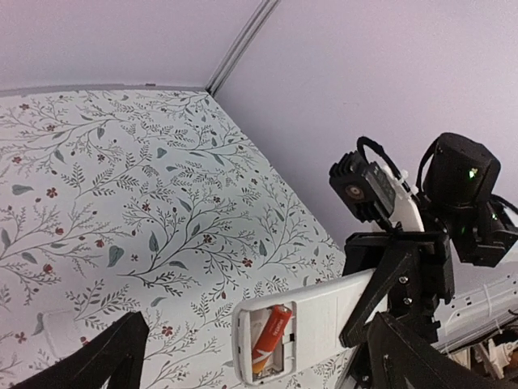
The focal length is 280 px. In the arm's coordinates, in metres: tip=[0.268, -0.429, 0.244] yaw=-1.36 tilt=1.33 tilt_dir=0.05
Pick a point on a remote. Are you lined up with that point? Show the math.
Remote: pixel (341, 313)
Where the gripper would land, going straight down: (128, 380)
Gap right in the picture ~ 0.083 m
Gap up in the picture ~ 0.034 m
Picture right, in the arm's axes = (cos(yaw), sin(yaw)) = (cos(-1.36), sin(-1.36)) = (0.209, -0.978)
Picture up, in the arm's axes = (-sin(yaw), cos(yaw)) = (0.978, 0.209)
Move = gap right * picture right + gap up * picture up = 0.083 * (0.209, -0.978) + 0.034 * (0.978, 0.209) = (0.051, -0.074) m
Target = tip + move = (0.268, -0.429) + (0.051, -0.074) = (0.319, -0.503) m
Distance to move = sqrt(0.051**2 + (-0.074)**2) = 0.090 m
Lined up (within 0.02 m)? 0.090 >= 0.02, so no
